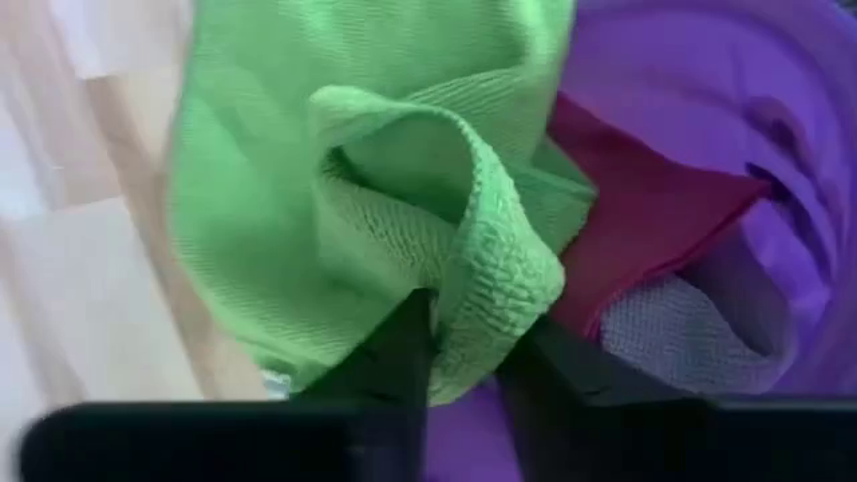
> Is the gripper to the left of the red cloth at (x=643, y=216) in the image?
yes
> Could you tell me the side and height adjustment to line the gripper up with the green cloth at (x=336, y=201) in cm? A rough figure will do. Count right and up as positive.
(-4, +2)
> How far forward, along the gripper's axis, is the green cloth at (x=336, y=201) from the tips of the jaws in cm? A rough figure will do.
3
